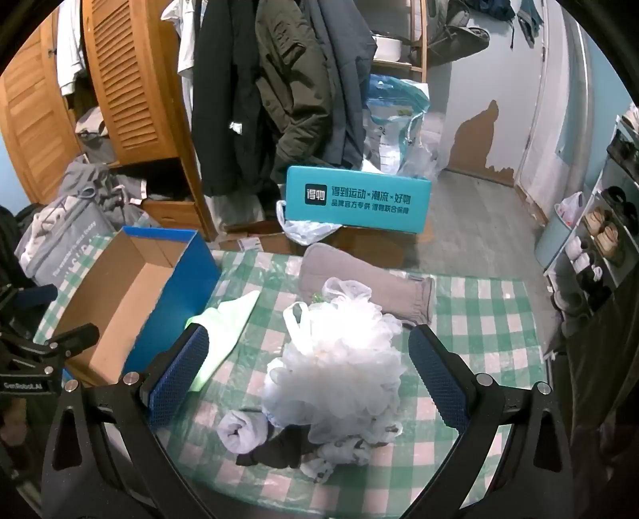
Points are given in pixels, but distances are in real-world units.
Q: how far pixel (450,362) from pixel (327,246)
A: 11 inches
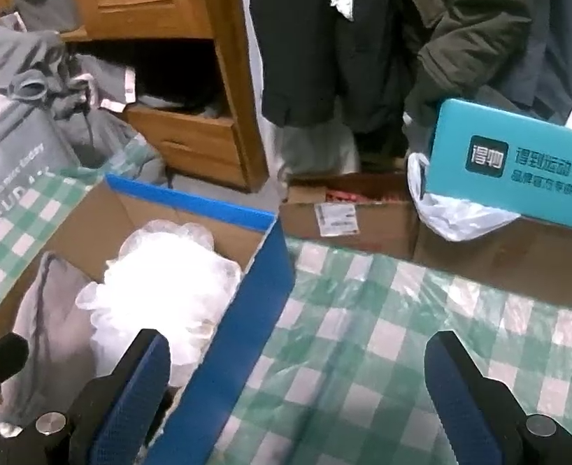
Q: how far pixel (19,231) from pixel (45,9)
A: 30 inches
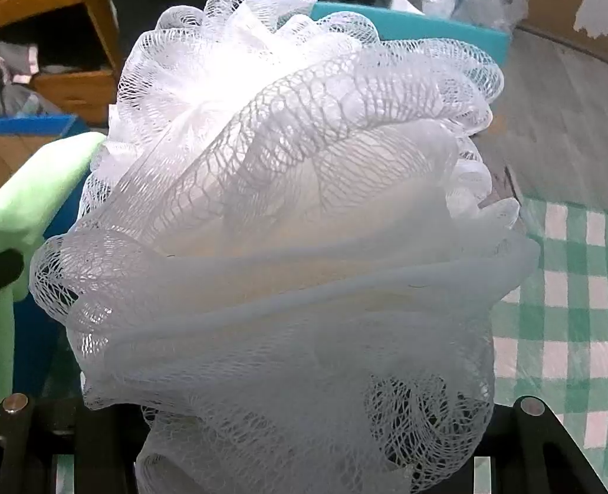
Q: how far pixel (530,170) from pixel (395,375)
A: 38 inches
